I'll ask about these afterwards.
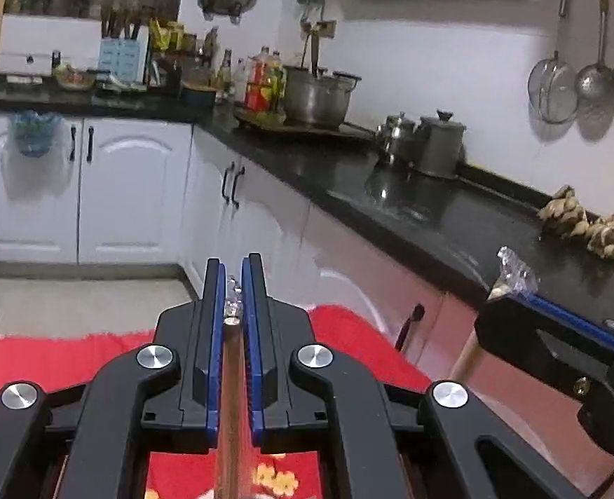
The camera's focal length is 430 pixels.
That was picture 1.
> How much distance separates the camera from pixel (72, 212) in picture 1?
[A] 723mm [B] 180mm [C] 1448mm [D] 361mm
[C] 1448mm
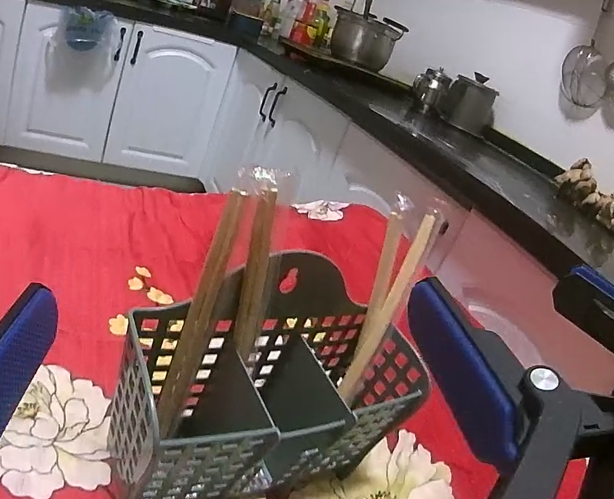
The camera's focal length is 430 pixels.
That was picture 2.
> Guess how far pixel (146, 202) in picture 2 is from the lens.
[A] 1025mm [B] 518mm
[B] 518mm
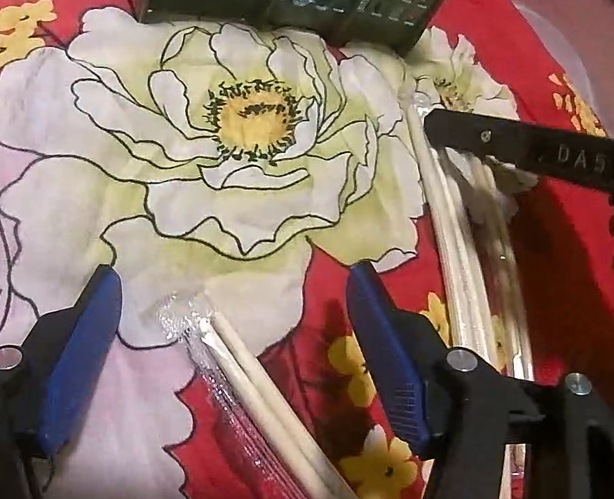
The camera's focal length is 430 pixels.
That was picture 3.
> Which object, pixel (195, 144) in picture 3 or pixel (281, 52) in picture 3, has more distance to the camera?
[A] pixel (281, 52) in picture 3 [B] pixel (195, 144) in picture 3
[A] pixel (281, 52) in picture 3
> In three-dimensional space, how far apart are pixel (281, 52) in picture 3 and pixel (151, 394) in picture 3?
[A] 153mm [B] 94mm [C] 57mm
[A] 153mm
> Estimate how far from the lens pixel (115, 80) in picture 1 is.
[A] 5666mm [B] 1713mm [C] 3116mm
[B] 1713mm
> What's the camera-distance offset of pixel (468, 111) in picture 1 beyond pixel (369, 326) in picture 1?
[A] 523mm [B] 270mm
[A] 523mm
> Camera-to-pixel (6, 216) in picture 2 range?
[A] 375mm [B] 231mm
[A] 375mm
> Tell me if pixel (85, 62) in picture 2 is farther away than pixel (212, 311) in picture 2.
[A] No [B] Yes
[B] Yes
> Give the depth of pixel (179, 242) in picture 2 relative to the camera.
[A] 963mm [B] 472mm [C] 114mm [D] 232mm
[B] 472mm
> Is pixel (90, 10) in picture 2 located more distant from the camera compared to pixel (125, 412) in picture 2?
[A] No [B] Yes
[B] Yes
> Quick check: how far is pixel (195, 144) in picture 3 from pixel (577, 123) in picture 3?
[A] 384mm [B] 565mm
[A] 384mm
